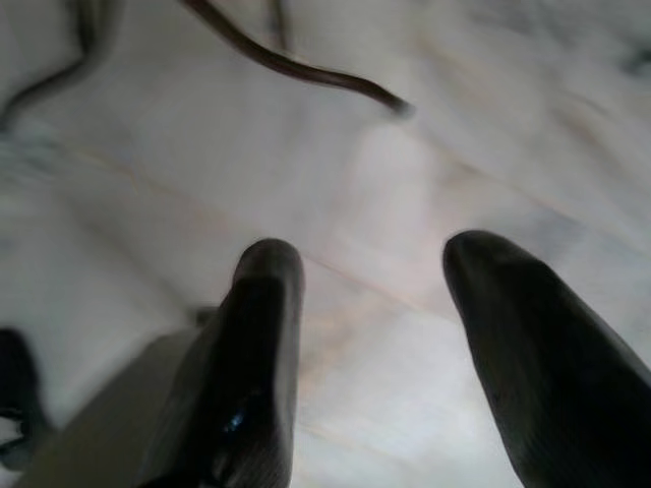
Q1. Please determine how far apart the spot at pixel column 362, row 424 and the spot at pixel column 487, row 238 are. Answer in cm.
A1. roughly 60.5 centimeters

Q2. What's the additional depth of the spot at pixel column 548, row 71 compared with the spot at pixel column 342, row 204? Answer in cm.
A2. My estimate is 13.6 centimeters.

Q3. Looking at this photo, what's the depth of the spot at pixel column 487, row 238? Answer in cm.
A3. It's roughly 9.2 centimeters from the lens.

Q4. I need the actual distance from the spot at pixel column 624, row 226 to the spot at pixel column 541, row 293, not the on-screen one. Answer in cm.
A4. About 88.1 centimeters.

